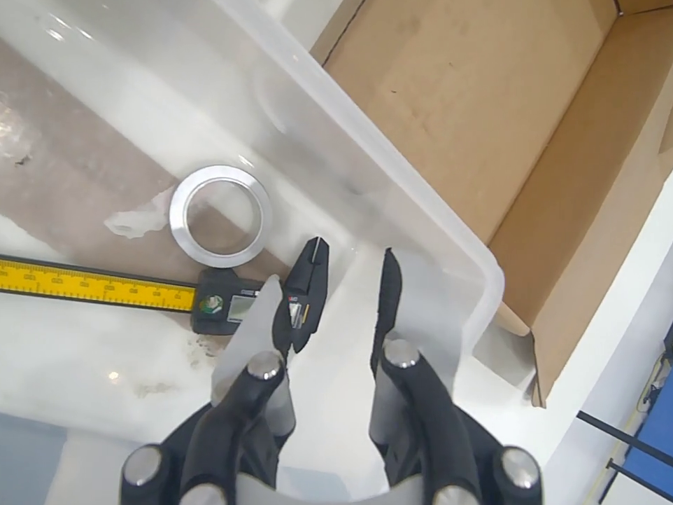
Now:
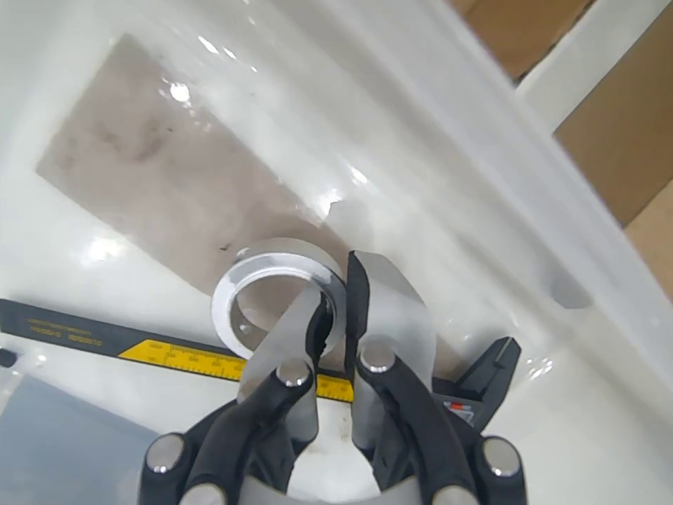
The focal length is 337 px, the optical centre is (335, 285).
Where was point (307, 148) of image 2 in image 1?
[95, 64]
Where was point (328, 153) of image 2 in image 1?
[116, 69]
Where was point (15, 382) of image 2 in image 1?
out of view
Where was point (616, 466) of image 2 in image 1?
hidden
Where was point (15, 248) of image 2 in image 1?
out of view
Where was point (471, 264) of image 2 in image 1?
[268, 171]
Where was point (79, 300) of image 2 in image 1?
out of view
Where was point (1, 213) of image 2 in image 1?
out of view
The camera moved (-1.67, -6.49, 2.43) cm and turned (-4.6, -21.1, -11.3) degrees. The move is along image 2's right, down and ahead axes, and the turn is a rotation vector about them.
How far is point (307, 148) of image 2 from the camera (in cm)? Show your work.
Same point in image 1: (95, 64)
Lens distortion: too large to triangulate
Depth ≈ 12.0 cm
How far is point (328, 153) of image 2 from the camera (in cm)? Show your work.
Same point in image 1: (116, 69)
Lens distortion: too large to triangulate
Depth ≈ 12.2 cm
